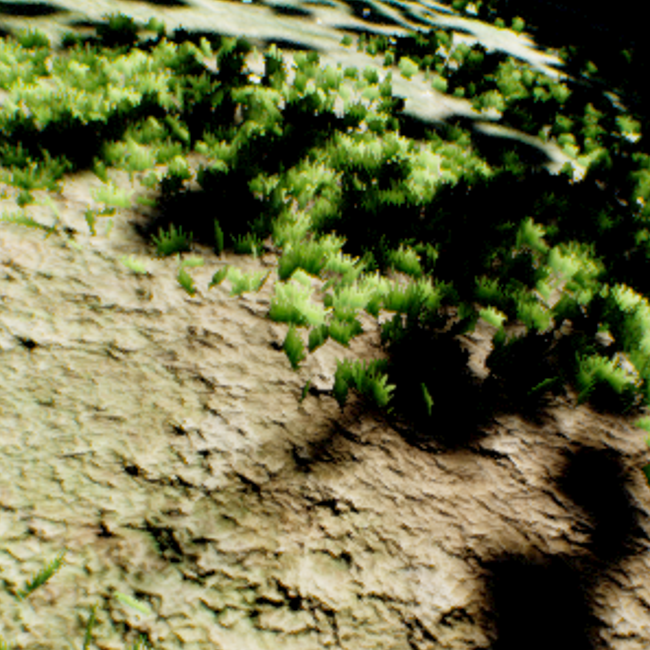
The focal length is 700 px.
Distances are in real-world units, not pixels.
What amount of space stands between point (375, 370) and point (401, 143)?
4.93ft

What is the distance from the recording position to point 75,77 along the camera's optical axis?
3.05 m

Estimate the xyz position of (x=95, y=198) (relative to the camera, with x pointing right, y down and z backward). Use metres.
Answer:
(-0.69, -0.36, -2.29)

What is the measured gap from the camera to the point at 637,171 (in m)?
3.72

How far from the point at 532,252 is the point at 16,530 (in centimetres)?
214

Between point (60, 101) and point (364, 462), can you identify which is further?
point (60, 101)

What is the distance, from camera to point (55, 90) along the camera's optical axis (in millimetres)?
2993

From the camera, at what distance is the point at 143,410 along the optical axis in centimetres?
157

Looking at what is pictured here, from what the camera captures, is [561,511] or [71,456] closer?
[71,456]

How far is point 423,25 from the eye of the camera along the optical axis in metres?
5.70

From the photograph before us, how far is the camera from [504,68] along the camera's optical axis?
4.94m

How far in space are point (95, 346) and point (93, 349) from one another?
0.03 ft

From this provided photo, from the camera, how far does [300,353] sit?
1792 millimetres

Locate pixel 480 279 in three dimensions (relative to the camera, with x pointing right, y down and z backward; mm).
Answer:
(549, -144, -2495)

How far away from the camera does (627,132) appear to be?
451cm

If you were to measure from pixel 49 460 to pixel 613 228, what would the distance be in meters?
2.51

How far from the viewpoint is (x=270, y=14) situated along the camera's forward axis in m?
4.71

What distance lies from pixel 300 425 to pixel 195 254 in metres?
0.76

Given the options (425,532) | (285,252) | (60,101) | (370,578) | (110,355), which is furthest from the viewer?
(60,101)

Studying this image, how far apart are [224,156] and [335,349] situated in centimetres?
105

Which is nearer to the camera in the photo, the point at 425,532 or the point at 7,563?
the point at 7,563

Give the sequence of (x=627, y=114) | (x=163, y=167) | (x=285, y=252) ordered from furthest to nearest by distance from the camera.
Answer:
(x=627, y=114)
(x=163, y=167)
(x=285, y=252)

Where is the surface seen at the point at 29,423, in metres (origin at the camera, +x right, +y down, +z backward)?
(-0.60, 0.21, -1.45)
